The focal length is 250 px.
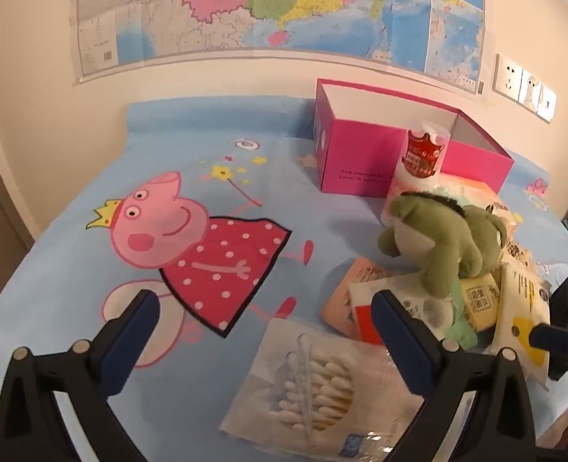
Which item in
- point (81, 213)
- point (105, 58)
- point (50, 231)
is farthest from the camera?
point (105, 58)

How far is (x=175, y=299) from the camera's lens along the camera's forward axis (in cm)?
17.5

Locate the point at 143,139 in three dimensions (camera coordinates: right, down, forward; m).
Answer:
(-0.256, -0.169, 0.390)

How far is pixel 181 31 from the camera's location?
13.04 inches

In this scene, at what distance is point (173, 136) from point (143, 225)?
0.245 metres

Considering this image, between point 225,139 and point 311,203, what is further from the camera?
point 225,139

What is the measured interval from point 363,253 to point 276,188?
12.8 centimetres

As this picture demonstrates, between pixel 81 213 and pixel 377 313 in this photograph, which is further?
pixel 81 213

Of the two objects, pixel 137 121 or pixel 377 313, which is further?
pixel 137 121

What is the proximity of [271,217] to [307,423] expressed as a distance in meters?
0.190

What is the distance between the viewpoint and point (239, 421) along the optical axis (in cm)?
10.6

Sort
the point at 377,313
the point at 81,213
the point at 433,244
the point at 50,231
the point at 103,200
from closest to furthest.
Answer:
the point at 377,313
the point at 433,244
the point at 50,231
the point at 81,213
the point at 103,200

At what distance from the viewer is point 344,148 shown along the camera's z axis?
25.1 centimetres

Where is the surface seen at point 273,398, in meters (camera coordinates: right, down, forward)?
(-0.004, 0.094, 0.118)

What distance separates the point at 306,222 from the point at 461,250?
0.495ft

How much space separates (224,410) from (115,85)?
616 millimetres

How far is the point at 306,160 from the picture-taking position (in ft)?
1.159

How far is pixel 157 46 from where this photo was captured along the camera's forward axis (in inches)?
13.73

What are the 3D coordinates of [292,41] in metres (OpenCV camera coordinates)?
(0.022, -0.324, 0.344)

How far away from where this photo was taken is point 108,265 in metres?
0.183

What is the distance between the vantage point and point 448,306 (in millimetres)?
148

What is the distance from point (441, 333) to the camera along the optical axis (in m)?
0.135

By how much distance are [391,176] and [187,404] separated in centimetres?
29.4
